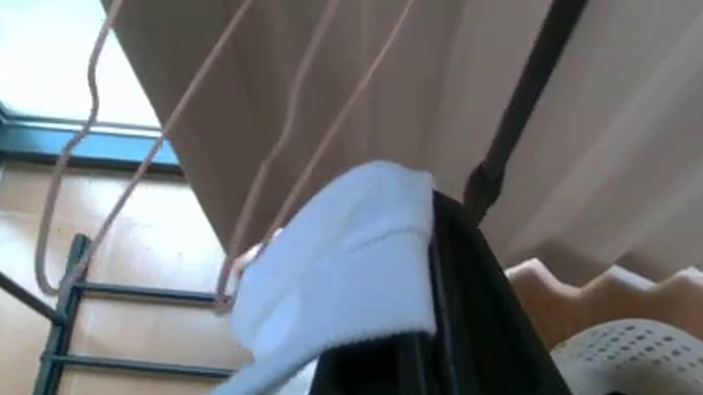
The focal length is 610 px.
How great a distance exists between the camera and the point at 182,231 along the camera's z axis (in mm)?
1453

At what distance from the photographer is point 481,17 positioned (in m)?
0.666

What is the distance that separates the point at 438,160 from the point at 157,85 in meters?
0.431

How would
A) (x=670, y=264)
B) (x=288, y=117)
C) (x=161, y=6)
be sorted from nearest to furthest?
(x=161, y=6) → (x=288, y=117) → (x=670, y=264)

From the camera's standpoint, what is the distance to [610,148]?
86.1 cm

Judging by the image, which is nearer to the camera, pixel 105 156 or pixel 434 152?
pixel 434 152

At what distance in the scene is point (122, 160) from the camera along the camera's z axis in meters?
1.472

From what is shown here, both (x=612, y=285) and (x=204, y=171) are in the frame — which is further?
(x=612, y=285)

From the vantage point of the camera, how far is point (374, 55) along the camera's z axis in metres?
0.764

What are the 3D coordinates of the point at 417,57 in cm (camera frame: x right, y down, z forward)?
(8.1, -16.9, 74.8)

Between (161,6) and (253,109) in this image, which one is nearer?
(161,6)

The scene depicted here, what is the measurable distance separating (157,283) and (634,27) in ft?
3.662

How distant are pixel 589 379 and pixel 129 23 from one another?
1130 mm

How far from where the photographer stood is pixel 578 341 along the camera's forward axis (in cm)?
109.7

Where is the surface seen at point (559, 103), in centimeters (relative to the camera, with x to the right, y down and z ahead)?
(27.3, -12.2, 79.7)

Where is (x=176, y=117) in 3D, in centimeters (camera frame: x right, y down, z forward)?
(-24.5, -11.2, 87.3)

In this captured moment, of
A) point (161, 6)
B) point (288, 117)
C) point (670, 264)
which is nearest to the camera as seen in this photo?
point (161, 6)

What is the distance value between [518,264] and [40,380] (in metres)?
1.058

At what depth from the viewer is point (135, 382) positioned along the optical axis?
1.292 metres

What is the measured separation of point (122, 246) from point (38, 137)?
0.342 m

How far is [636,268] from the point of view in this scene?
1308 mm

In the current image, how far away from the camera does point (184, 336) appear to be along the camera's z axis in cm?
133.9

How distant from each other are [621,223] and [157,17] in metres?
0.850
